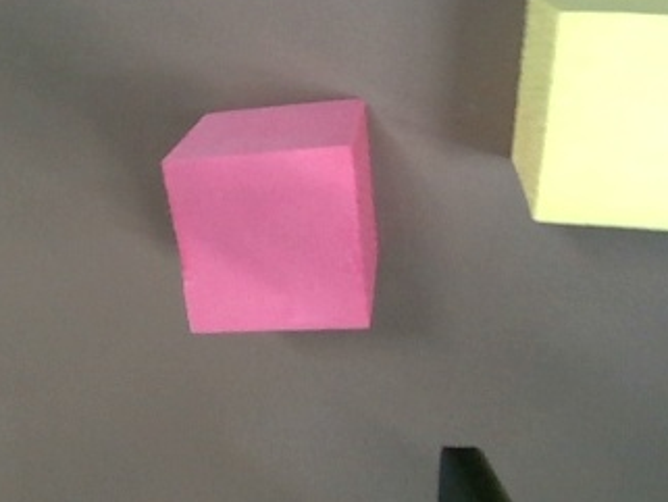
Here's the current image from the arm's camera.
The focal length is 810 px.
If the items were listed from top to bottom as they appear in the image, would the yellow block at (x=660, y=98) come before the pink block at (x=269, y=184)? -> Yes
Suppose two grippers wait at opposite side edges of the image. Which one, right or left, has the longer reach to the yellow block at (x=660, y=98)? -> Left
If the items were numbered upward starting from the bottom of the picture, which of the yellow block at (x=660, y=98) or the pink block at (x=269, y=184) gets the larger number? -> The yellow block
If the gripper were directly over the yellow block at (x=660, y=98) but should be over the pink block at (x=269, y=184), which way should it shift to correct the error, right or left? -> Left
